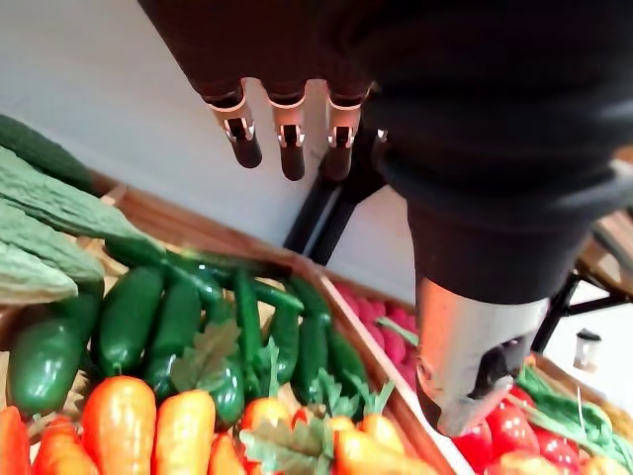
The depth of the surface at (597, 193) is 5.5 cm.
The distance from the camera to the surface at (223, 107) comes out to 12.6 cm.
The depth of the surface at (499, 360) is 8.8 cm.
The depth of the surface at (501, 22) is 4.3 cm.
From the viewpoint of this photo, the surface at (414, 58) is 5.3 cm away.
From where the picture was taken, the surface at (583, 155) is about 5.2 cm away.
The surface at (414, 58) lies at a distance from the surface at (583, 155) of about 3.4 cm.
